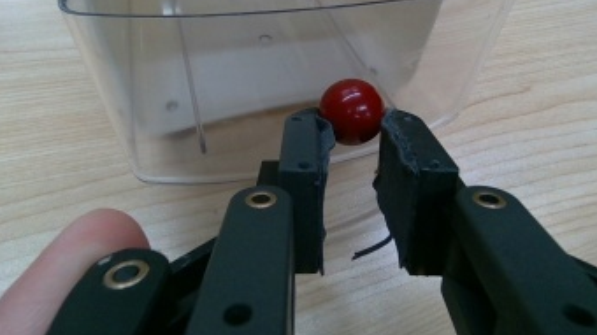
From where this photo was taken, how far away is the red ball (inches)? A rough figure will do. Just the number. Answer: 4
